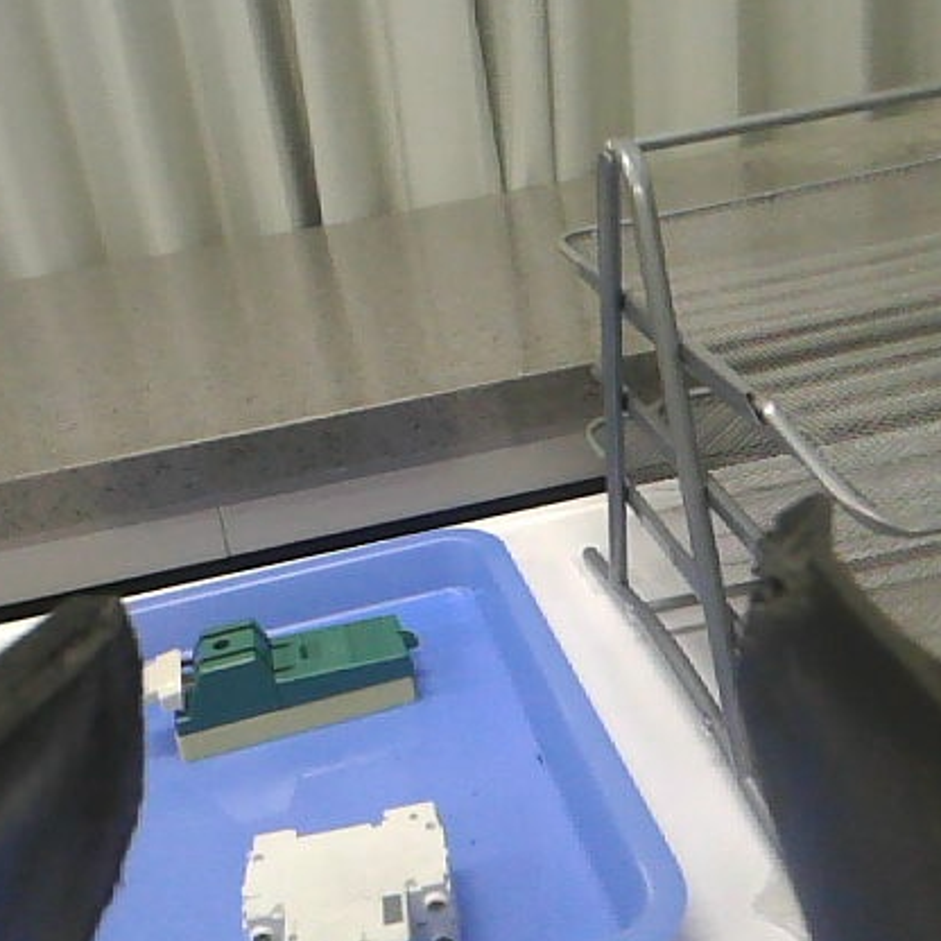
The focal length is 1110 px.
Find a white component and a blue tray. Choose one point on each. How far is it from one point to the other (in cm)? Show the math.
White component: at (351, 896), depth ≈ 39.8 cm
Blue tray: at (586, 790), depth ≈ 45.7 cm
Offset across the image ≈ 9.3 cm
Depth offset = 45.7 - 39.8 = 5.9 cm
Distance = sqrt(offset across the image^2 + depth offset^2) = sqrt(9.3^2 + 5.9^2) = 11.0 cm
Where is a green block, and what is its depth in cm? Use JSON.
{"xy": [290, 679], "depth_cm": 53.9}
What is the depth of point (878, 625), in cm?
9.0
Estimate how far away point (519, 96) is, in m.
1.187
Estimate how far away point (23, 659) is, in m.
0.093
